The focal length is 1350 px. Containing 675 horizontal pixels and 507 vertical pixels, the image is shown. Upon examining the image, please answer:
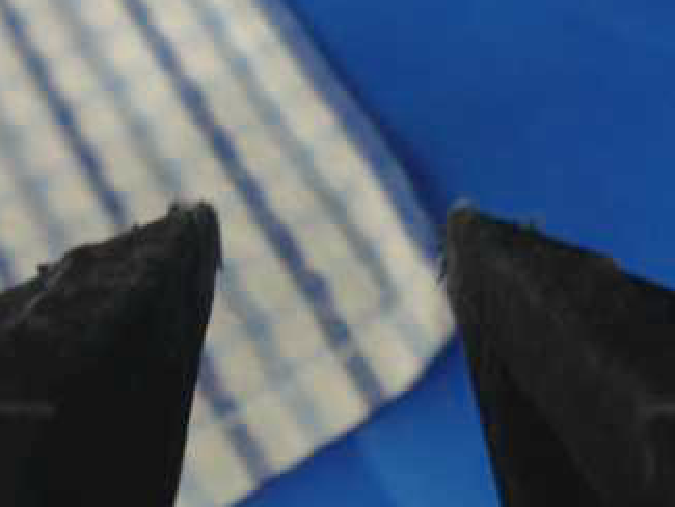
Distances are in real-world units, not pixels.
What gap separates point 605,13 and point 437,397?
97 millimetres

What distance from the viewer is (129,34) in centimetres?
30.1

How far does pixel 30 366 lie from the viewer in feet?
0.309

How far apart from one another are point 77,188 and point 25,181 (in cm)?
1.2

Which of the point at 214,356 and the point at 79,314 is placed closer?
the point at 79,314

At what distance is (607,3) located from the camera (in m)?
0.305

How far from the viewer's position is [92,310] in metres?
0.108

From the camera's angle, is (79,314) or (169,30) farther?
(169,30)

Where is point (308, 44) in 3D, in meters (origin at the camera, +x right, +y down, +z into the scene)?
(-0.007, -0.047, 0.301)

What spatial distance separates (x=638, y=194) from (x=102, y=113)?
117 mm

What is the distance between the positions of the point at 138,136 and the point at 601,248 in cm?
10.2

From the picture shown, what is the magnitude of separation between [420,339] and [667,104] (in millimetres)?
77

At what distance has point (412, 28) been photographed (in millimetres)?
303

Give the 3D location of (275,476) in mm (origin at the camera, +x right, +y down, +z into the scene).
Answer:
(-12, 44, 271)

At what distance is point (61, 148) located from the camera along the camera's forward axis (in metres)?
0.292

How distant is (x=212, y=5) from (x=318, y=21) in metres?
0.024

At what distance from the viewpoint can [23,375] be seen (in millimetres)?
92

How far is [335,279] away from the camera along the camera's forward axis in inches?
11.12

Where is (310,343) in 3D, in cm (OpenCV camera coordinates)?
(-0.6, 1.8, 27.8)

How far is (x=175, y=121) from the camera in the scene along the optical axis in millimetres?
294
